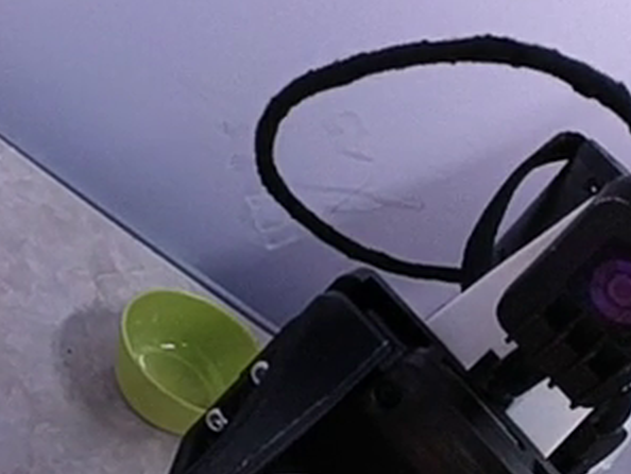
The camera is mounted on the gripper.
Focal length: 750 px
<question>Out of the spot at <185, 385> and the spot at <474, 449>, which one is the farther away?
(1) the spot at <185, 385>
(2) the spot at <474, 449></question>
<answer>1</answer>
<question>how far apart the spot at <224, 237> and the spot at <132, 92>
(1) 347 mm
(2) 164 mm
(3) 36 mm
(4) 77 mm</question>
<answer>2</answer>
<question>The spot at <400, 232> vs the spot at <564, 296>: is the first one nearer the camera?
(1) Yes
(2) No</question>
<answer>2</answer>
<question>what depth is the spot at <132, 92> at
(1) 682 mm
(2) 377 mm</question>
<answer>1</answer>
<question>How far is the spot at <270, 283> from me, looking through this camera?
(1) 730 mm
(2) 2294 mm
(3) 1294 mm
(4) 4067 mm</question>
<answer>1</answer>
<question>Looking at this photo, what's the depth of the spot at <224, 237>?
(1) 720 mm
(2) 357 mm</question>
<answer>1</answer>
